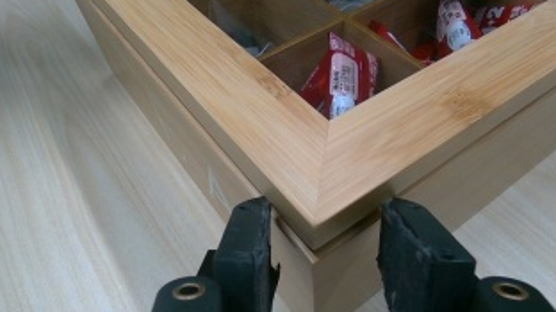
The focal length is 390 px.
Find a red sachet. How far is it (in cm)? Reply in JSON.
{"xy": [341, 86], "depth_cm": 13.4}
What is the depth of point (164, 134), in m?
0.211
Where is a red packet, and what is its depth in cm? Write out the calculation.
Position in the image: (458, 31)
Edge pixels: (437, 25), (476, 25)
Size in the image = 476 - 437 = 39 px
Real size: about 1.6 cm
Depth = focal length * real size / size in the image = 390 * 1.6 / 39 = 16.0 cm
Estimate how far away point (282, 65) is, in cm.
15.6
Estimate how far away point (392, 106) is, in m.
0.096
